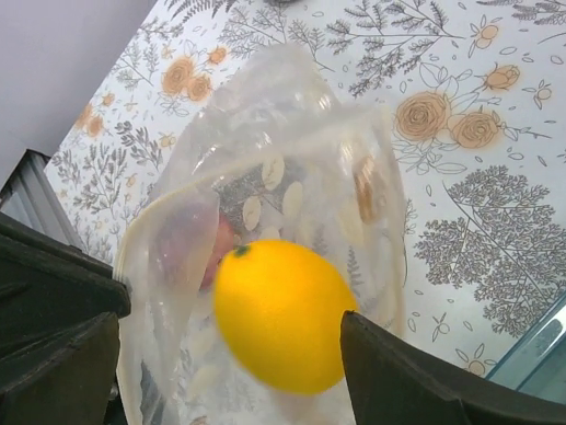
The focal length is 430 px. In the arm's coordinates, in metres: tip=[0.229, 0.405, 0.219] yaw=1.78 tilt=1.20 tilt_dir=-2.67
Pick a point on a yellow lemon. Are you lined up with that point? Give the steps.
Yellow lemon: at (283, 298)
Spot straight below the gripper: (261, 328)
Error right in the image ~ 0.009 m
Error up in the image ~ 0.010 m
Image right, in the arm's axes = (cos(yaw), sin(yaw)) = (cos(1.78), sin(1.78)) = (-0.208, 0.978)
Image up, in the arm's axes = (-sin(yaw), cos(yaw)) = (-0.978, -0.208)
Move = error right * image right + error up * image up = 0.009 * (-0.208, 0.978) + 0.010 * (-0.978, -0.208) = (-0.012, 0.007) m
New position = tip + move = (0.229, 0.405) + (-0.012, 0.007) = (0.217, 0.412) m
Distance to move = sqrt((-0.012)**2 + 0.007**2) = 0.014 m
Lined up (within 0.02 m)? 0.014 < 0.02, so yes
